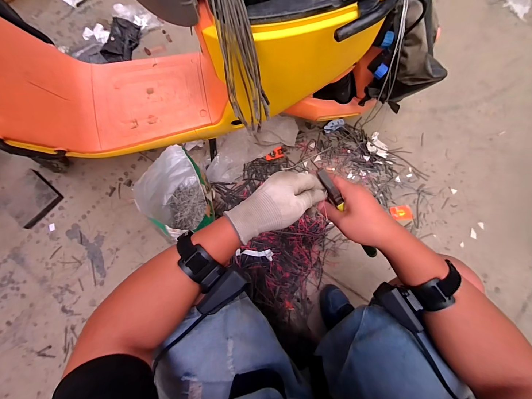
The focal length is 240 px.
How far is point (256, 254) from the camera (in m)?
0.80
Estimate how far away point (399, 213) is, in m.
0.86
